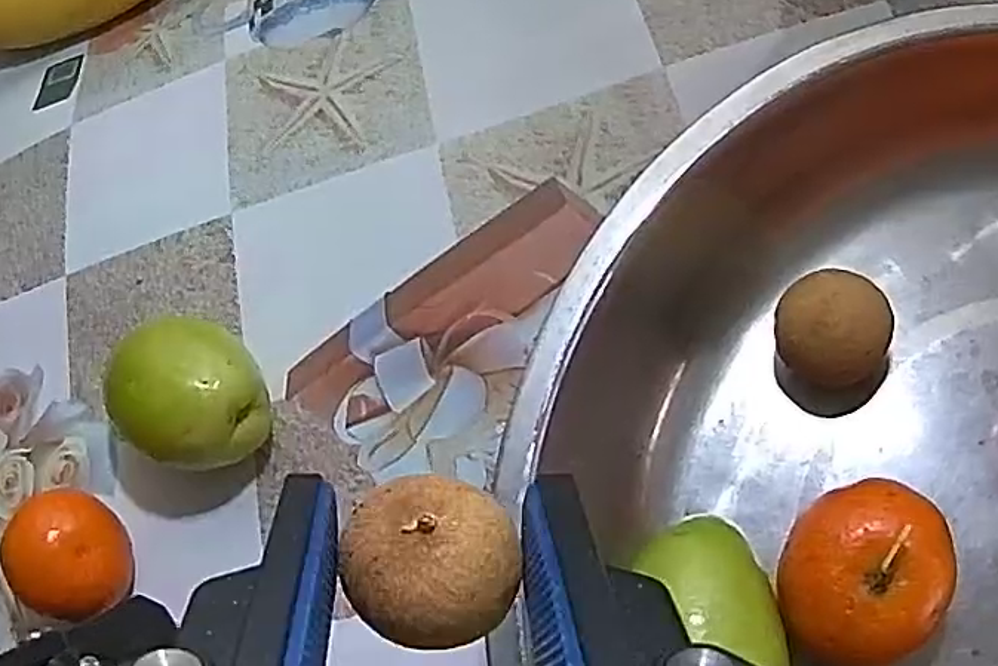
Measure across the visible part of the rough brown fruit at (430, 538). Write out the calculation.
Physical size: about 2.4 cm
Edge pixels: (430, 473), (430, 650)
Size in the image = 650 - 473 = 177 px
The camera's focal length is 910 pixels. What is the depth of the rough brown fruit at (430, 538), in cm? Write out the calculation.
Depth = focal length * physical size / size in the image = 910 * 2.4 / 177 = 12.3 cm
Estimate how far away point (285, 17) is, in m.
0.299
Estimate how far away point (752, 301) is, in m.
0.201
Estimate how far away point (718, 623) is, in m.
0.152
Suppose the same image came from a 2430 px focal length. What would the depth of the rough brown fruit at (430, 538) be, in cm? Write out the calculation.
Depth = focal length * physical size / size in the image = 2430 * 2.4 / 177 = 32.9 cm
